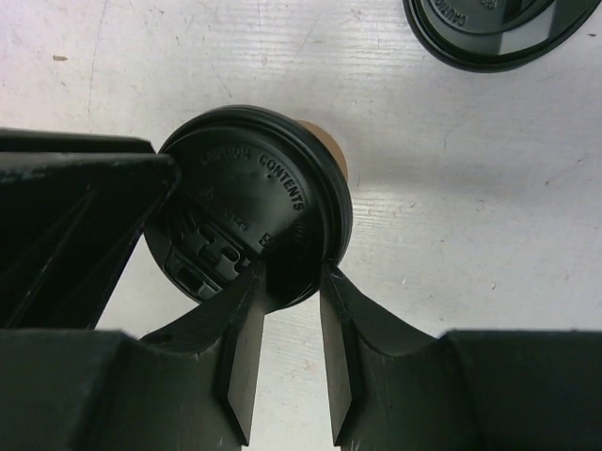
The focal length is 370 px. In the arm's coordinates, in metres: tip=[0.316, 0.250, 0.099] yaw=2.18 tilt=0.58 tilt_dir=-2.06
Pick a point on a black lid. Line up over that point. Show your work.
Black lid: pixel (475, 35)
Going straight down, the gripper lands at: (291, 270)
Error right in the image ≈ 0.065 m
Error up in the image ≈ 0.093 m
Image right, in the arm's axes = (cos(yaw), sin(yaw)) = (cos(2.18), sin(2.18)) = (-0.572, 0.820)
Image up, in the arm's axes = (-sin(yaw), cos(yaw)) = (-0.820, -0.572)
Move = error right · image right + error up · image up = 0.065 · (-0.572, 0.820) + 0.093 · (-0.820, -0.572) = (-0.113, 0.000) m
Goal = tip + move = (0.316, 0.250) + (-0.113, 0.000) = (0.203, 0.250) m
Distance to move = √((-0.113)² + 0.000²) = 0.113 m
Lined up already (within 0.02 m)? 0.113 ≥ 0.02, so no
